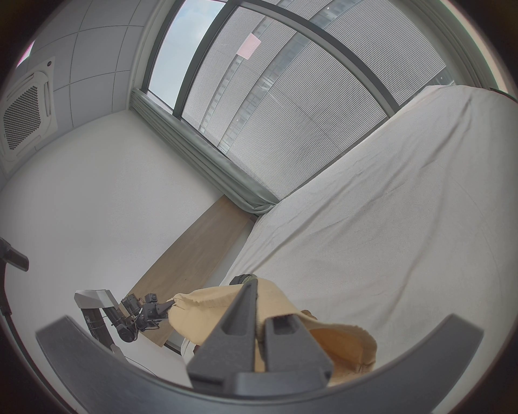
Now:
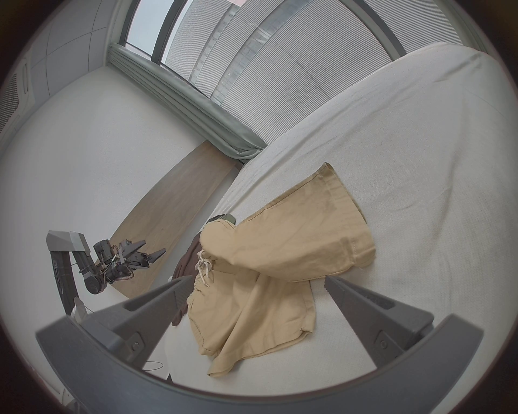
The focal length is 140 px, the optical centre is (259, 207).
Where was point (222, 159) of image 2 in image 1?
[238, 213]
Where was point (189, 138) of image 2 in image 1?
[208, 192]
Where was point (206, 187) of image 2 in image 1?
[225, 240]
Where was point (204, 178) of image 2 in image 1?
[223, 232]
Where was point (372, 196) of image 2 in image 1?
[361, 284]
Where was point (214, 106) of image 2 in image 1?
[232, 165]
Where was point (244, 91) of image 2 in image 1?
[258, 153]
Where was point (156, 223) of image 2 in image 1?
[180, 273]
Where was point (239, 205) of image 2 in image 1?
[261, 267]
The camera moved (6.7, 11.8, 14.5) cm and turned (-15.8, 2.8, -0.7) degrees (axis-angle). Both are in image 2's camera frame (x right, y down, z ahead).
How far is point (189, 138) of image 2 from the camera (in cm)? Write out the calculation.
Match in image 1: (208, 192)
Lens distortion: too large to triangulate
Estimated depth ≈ 119.6 cm
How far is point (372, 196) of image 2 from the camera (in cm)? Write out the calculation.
Match in image 1: (361, 284)
Lens distortion: too large to triangulate
Estimated depth ≈ 15.8 cm
